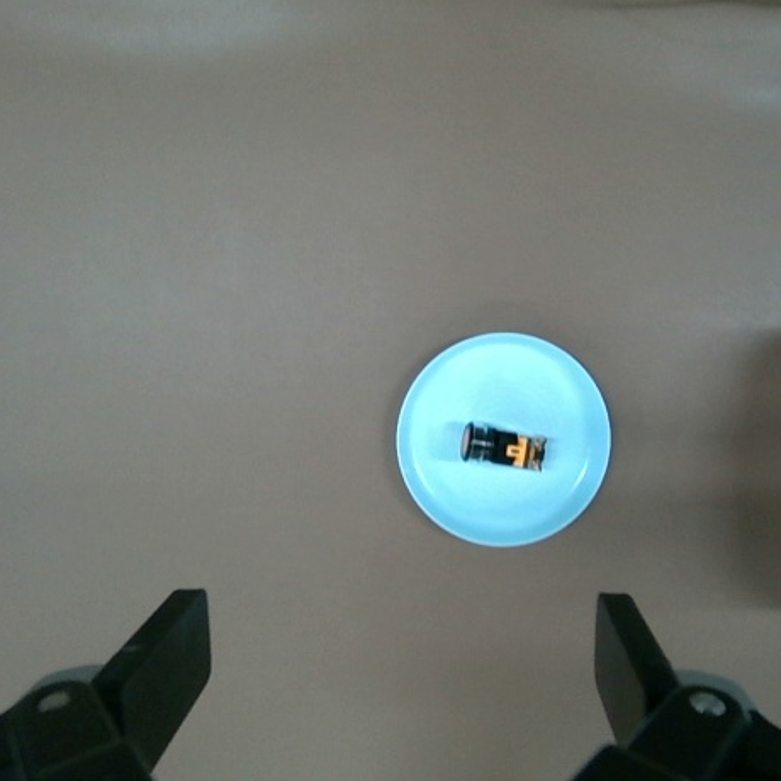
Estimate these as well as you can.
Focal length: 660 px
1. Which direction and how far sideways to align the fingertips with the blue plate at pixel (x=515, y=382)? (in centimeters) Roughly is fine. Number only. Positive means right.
+7
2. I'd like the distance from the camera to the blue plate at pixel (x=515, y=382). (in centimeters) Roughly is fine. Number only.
58
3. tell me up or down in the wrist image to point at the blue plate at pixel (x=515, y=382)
up
